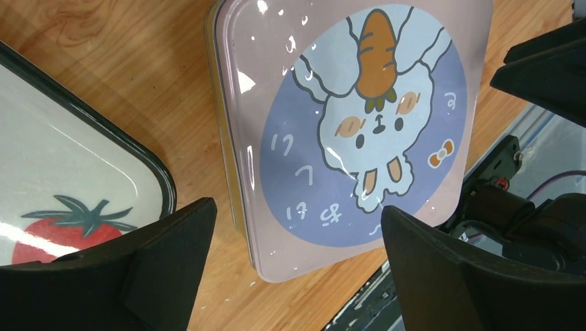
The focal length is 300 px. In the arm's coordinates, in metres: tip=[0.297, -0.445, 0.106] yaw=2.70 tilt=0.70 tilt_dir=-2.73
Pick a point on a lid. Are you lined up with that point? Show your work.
Lid: pixel (350, 74)
Going straight down, the gripper lands at: (274, 184)
Error right in the image ≈ 0.044 m
Error up in the image ≈ 0.061 m
Image right, in the arm's axes = (cos(yaw), sin(yaw)) = (cos(2.70), sin(2.70)) = (-0.904, 0.427)
Image up, in the arm's axes = (-sin(yaw), cos(yaw)) = (-0.427, -0.904)
Move = error right × image right + error up × image up = 0.044 × (-0.904, 0.427) + 0.061 × (-0.427, -0.904) = (-0.066, -0.036) m
Target = tip + move = (0.297, -0.445) + (-0.066, -0.036) = (0.231, -0.481) m
Distance to move = √((-0.066)² + (-0.036)²) = 0.075 m
Lined up (within 0.02 m)? 0.075 ≥ 0.02, so no
